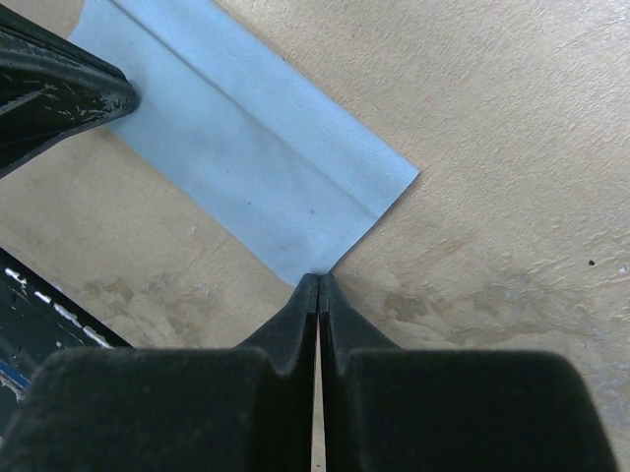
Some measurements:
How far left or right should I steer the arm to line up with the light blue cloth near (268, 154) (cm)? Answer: left: 1.9 centimetres
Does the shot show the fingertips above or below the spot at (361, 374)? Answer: above
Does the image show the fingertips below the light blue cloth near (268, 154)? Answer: yes
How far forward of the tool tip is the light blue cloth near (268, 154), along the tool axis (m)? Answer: roughly 0.033 metres
